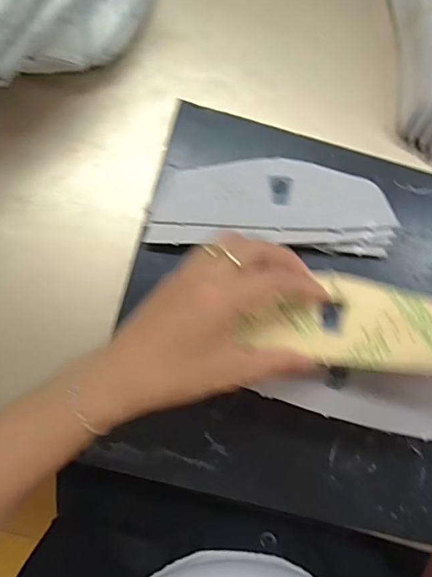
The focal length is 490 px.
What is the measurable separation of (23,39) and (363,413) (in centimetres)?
35.4

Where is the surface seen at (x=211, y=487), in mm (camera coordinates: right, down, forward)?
(-2, 157, 382)

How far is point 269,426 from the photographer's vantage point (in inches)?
15.13

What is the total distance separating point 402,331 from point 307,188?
0.478ft

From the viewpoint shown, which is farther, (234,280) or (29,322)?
(29,322)

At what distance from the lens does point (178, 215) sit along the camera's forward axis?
388mm

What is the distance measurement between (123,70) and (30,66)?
8.7cm

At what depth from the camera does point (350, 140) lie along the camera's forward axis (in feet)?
1.404

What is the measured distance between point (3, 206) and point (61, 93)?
4.29 inches

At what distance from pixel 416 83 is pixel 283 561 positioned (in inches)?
16.64

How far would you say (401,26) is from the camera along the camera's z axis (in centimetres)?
44.8

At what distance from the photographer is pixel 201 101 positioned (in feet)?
1.383

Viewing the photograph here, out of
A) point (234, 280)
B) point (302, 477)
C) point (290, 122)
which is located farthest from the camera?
point (290, 122)

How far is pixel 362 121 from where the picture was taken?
0.437m

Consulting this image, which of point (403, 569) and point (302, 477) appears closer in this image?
point (302, 477)

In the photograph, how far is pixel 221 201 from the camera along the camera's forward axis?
38.6cm

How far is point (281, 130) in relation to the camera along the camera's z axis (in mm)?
424

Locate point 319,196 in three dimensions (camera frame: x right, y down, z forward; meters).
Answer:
(0.083, -0.073, 0.387)

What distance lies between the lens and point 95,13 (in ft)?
1.304

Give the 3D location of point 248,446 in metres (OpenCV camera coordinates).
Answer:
(0.027, 0.126, 0.384)

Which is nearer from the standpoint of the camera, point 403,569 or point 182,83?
point 182,83

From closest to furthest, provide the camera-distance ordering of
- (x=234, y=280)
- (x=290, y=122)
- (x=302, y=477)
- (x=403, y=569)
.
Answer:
(x=234, y=280), (x=302, y=477), (x=290, y=122), (x=403, y=569)

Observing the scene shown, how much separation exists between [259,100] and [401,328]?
246 millimetres
